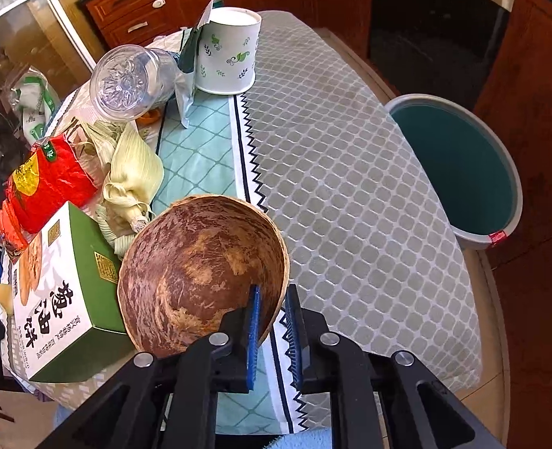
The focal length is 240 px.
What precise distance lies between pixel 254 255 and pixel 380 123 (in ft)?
0.53

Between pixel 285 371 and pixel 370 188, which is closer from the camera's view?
pixel 285 371

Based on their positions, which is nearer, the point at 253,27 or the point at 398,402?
the point at 398,402

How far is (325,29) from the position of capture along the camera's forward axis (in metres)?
1.09

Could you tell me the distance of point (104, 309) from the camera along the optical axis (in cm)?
10.4

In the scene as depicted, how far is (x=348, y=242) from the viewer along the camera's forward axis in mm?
153

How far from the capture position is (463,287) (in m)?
0.13

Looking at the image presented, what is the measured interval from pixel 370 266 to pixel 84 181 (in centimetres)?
25.2

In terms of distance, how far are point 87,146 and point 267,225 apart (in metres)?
0.19

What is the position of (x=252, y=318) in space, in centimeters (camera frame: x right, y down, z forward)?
(-0.9, 3.7, 9.0)

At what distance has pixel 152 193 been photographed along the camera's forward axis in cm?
16.6

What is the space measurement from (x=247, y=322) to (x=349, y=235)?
94 mm

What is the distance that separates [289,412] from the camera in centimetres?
11.2

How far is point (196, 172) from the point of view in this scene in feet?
0.62

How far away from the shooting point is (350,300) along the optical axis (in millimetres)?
138

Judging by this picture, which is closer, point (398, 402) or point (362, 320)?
point (398, 402)

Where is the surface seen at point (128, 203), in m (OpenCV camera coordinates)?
(-0.098, -0.015, 0.142)

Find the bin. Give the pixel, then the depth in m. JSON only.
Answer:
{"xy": [457, 170], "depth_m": 0.342}

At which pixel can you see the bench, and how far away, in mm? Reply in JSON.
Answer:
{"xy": [354, 182], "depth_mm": 170}
